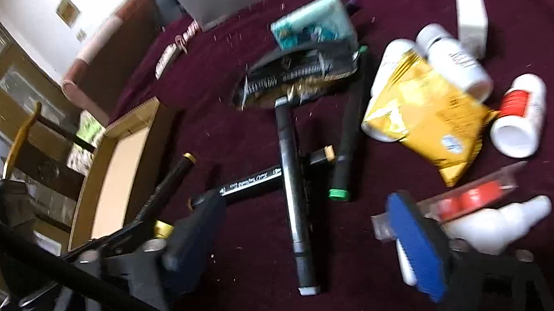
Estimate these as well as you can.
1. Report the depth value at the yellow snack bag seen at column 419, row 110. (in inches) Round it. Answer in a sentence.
The yellow snack bag seen at column 419, row 110 appears at a camera distance of 6 inches.
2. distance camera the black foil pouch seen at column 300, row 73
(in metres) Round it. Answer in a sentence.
Relative to the camera, the black foil pouch seen at column 300, row 73 sits at a depth of 0.22 metres.
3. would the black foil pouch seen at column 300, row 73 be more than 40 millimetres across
Yes
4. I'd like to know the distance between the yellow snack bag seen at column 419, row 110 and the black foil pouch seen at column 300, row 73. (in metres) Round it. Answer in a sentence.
The 3D distance between the yellow snack bag seen at column 419, row 110 and the black foil pouch seen at column 300, row 73 comes to 0.11 metres.
